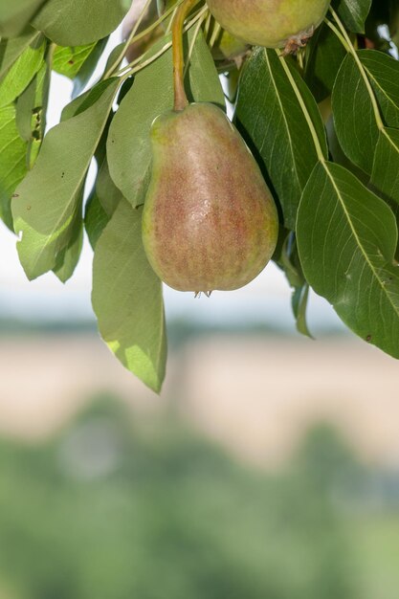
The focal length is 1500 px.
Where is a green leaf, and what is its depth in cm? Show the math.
Location: (58, 184)
Edge pixels: (26, 274), (112, 78)
Size in pixels = √((112 - 26)² + (274 - 78)²) = 214 px
Actual size ≈ 11.1 cm
Depth = focal length · actual size / size in pixels = 1500 · 11.1 / 214 = 77.8 cm
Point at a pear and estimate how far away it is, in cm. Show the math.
Location: (206, 204)
Edge pixels: (190, 104), (219, 288)
Size in pixels = √((219 - 190)² + (288 - 104)²) = 186 px
Actual size ≈ 8.9 cm
Depth = focal length · actual size / size in pixels = 1500 · 8.9 / 186 = 71.8 cm
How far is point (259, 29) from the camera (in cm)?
69.6
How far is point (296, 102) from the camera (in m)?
0.797
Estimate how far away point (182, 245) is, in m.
0.712
